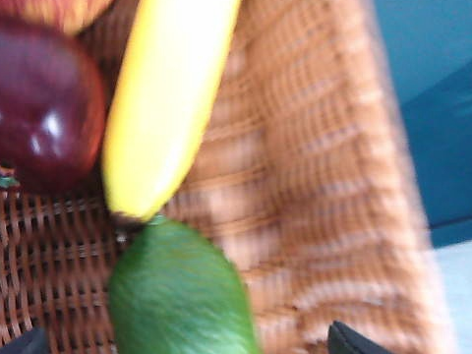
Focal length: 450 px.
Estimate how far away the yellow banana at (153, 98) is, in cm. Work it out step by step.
Physical size ≈ 3.9 cm
Endpoints: (116, 89), (210, 113)
Apparent size = √((210 - 116)² + (113 - 89)²) = 97 px
Depth = focal length × physical size / apparent size = 450 × 3.9 / 97 = 18.1 cm
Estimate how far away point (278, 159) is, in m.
0.206
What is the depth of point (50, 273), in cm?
19.8
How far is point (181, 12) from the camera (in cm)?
17.1
